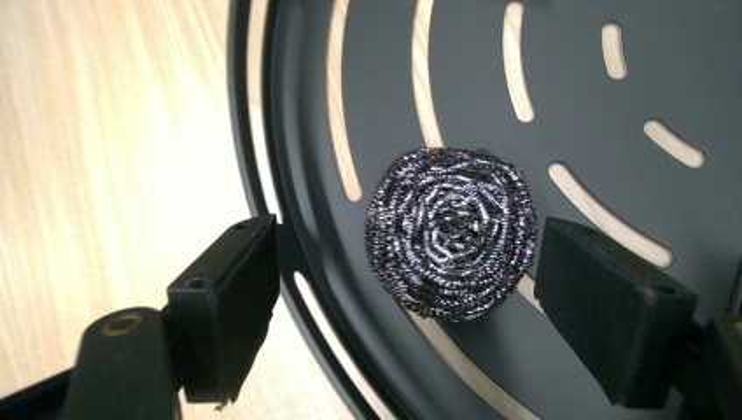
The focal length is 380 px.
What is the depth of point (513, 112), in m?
0.162
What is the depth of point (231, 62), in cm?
18.3
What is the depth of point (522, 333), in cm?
14.9
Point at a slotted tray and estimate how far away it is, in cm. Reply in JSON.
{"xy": [650, 193], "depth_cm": 14.9}
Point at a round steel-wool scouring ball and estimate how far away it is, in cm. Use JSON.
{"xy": [452, 214], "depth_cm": 12.0}
